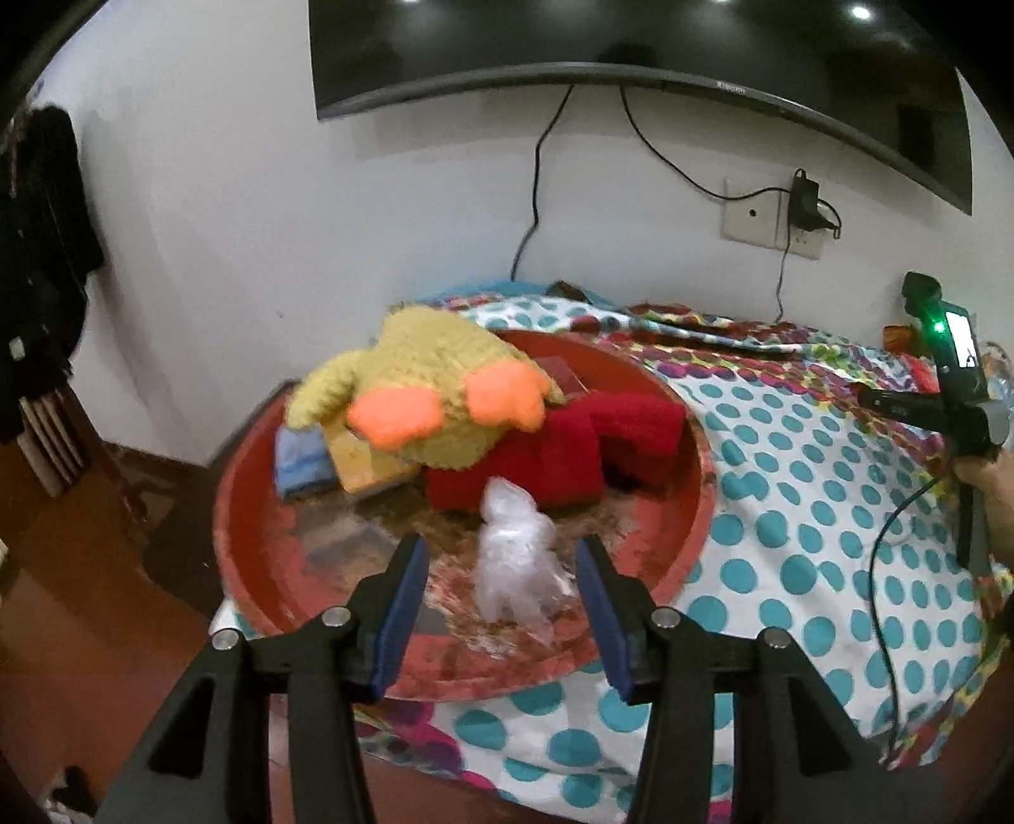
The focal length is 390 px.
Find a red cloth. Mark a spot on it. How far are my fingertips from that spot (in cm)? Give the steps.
Where the fingertips would meet: pixel (499, 538), depth: about 13.1 cm
Red cloth: pixel (625, 433), depth: about 22.1 cm
Ahead = object depth - fingertip depth = 22.1 - 13.1 = 9.0 cm
Right of the fingertips: about 7.3 cm
Down from the fingertips: about -3.7 cm
Total distance = sqrt(ahead^2 + right^2 + down^2) = sqrt(9.0^2 + 7.3^2 + (-3.7)^2) = 12.2 cm
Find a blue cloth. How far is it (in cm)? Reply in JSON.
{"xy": [304, 470], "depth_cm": 25.3}
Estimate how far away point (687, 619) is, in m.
0.072
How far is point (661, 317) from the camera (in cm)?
43.9
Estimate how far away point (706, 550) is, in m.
0.203
